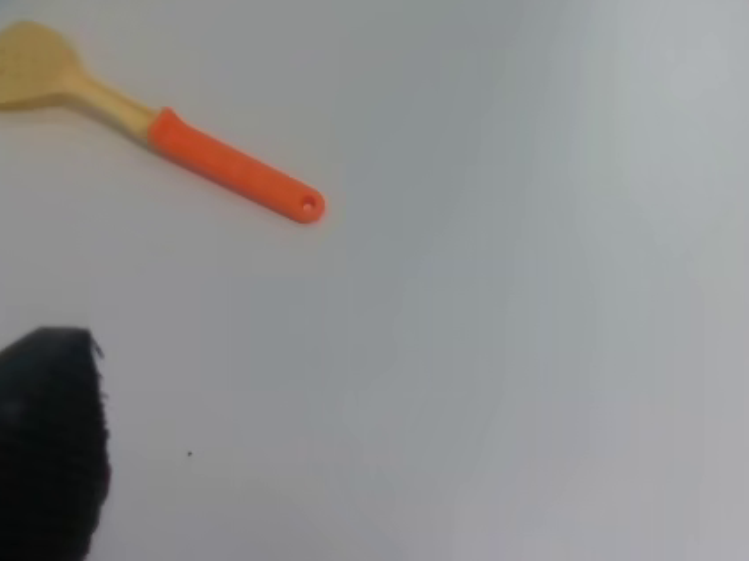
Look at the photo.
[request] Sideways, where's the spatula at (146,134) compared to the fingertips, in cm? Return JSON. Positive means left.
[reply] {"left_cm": 14.7}
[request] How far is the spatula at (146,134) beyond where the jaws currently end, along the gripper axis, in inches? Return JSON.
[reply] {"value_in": 12.5}
